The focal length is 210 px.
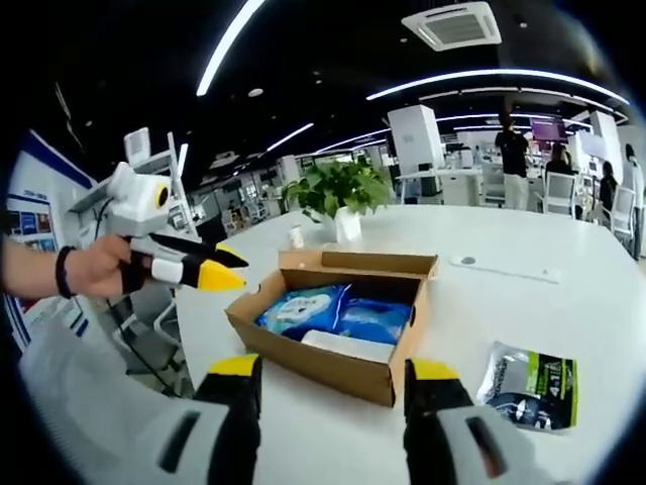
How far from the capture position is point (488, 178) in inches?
87.24

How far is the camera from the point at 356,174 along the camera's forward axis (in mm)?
675

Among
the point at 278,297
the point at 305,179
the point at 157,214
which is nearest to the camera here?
the point at 157,214

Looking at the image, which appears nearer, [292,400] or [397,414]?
[397,414]

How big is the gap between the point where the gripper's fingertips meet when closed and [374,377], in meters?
0.089

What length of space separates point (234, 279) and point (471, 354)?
313 millimetres

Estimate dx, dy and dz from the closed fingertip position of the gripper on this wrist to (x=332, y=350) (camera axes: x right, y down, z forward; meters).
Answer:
(-0.011, 0.050, 0.107)

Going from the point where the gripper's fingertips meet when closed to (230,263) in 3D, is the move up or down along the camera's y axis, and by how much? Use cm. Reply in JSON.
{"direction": "up", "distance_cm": 5.1}

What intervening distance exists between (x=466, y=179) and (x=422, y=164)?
100.47 inches

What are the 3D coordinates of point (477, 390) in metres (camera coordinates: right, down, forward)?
(0.175, 0.157, 0.176)

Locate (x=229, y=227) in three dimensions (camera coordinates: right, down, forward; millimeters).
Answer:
(-2578, -808, 4859)

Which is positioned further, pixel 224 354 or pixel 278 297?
pixel 278 297

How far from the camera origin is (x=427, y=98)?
12.348 feet

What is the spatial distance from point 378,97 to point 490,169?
2806 mm

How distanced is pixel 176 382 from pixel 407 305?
156.2 centimetres

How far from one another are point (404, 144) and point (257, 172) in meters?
4.042

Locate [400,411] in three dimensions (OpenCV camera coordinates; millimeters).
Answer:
(78, 175, 191)

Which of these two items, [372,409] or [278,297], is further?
[278,297]

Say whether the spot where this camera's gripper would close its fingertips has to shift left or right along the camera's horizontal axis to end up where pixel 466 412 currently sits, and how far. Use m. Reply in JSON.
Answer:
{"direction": "right", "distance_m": 0.032}

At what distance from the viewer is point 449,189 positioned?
2685mm

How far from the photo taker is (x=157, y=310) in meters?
0.945

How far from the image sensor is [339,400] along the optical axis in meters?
0.228

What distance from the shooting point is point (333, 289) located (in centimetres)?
36.4

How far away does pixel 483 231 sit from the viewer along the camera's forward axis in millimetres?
568

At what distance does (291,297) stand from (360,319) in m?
0.182

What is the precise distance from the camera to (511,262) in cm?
37.9

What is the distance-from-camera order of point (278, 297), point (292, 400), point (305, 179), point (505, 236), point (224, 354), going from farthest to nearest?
point (305, 179), point (505, 236), point (278, 297), point (224, 354), point (292, 400)
